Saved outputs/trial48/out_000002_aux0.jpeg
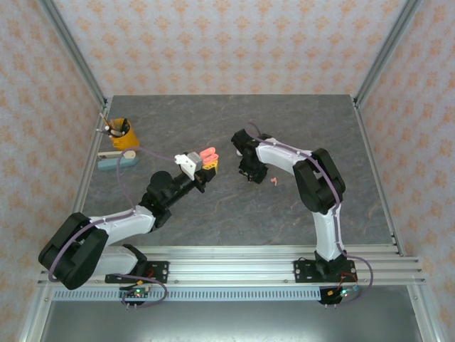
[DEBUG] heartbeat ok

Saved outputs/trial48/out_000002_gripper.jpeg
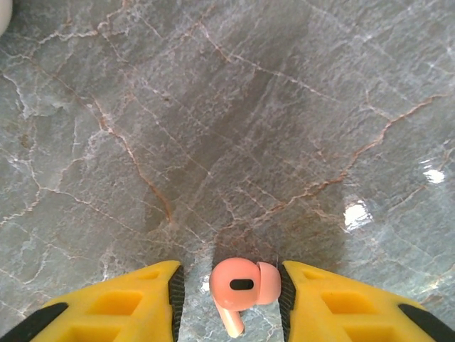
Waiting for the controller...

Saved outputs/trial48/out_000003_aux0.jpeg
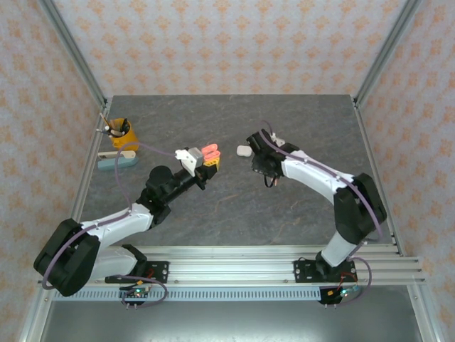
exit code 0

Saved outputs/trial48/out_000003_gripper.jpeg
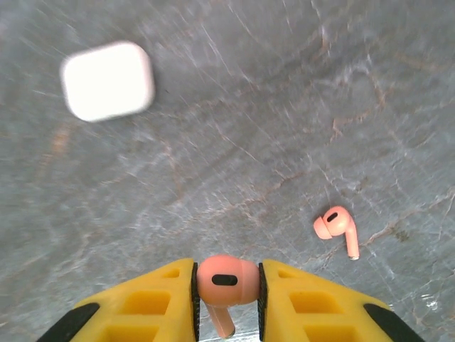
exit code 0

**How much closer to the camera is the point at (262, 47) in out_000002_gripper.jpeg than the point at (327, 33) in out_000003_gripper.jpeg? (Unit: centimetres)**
9.9 centimetres.

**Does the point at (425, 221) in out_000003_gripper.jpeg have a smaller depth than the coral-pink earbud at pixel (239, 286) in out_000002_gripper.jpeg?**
No.

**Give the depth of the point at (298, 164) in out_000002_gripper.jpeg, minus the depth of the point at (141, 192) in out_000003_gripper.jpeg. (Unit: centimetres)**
-11.1 centimetres.

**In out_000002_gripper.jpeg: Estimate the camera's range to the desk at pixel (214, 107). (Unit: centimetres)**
7.7 centimetres.

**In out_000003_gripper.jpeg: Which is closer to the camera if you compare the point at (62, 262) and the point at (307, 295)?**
The point at (307, 295).

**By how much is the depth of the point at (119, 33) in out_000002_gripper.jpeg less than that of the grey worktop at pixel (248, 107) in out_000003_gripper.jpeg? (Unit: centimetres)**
10.6 centimetres.

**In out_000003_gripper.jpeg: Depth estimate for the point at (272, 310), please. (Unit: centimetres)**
6.4 centimetres.

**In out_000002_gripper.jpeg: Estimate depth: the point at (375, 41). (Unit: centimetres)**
6.9 centimetres.

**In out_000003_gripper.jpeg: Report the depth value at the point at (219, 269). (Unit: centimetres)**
8.1 centimetres.

